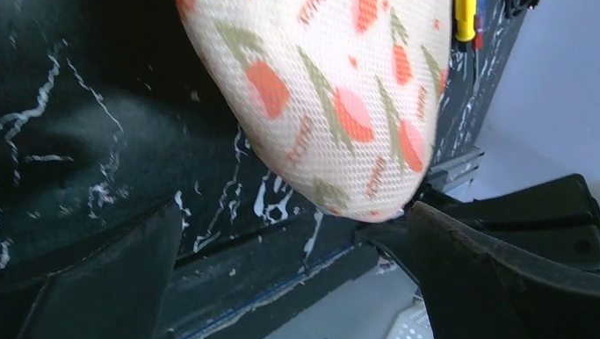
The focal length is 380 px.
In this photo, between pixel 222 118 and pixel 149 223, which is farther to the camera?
pixel 222 118

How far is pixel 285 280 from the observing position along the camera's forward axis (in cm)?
33.8

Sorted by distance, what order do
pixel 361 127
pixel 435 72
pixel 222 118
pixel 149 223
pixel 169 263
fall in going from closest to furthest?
pixel 149 223 → pixel 169 263 → pixel 361 127 → pixel 222 118 → pixel 435 72

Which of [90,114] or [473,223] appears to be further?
[473,223]

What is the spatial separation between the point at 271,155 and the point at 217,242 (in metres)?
0.116

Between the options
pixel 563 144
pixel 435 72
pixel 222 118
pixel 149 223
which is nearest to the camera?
pixel 149 223

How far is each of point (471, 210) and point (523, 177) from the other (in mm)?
544

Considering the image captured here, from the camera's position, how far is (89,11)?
0.135 meters

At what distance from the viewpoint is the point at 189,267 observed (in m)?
0.236

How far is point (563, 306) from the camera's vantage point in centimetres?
6.3

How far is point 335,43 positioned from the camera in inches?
6.22

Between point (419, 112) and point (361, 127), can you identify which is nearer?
point (361, 127)

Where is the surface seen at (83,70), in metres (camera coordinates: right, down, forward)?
(-0.082, -0.038, 0.142)

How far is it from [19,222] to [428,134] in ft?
0.663

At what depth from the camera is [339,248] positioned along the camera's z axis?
39.7cm

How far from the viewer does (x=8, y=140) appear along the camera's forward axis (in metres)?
0.133

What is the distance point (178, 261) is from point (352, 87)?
0.477ft

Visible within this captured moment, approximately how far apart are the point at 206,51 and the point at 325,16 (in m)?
0.056

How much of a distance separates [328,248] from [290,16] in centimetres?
27.6

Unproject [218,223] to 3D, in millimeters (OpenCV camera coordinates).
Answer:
(-51, 34, 237)

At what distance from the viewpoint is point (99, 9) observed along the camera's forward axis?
13.8 cm

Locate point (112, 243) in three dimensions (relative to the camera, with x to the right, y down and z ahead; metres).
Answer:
(-0.048, 0.019, 0.096)

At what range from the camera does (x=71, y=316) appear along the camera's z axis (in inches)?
3.08
